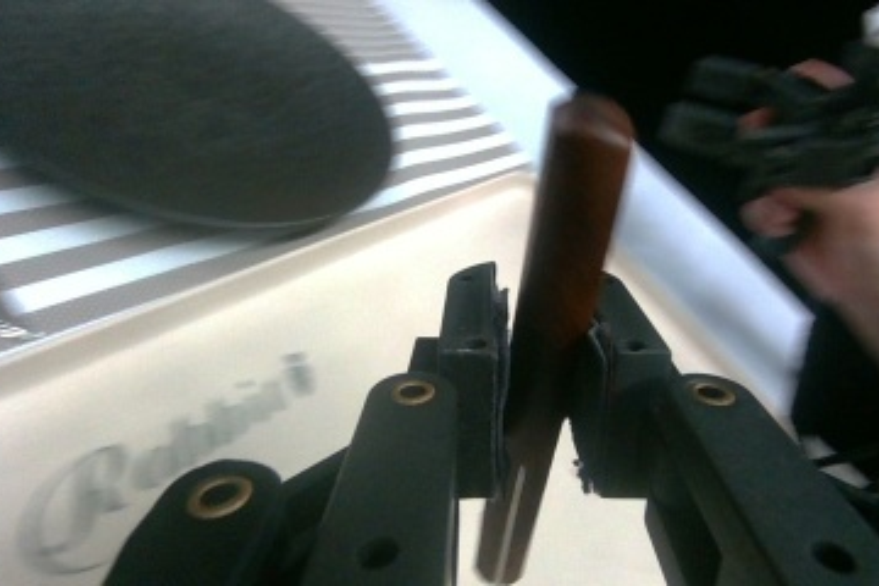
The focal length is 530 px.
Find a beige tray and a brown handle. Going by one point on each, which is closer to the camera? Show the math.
Beige tray: at (167, 391), depth ≈ 18.8 cm
Brown handle: at (589, 137), depth ≈ 7.3 cm
Comparison: 7.3 < 18.8
Closer: brown handle
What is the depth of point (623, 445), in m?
0.081
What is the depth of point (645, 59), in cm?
108.1
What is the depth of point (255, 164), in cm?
26.7
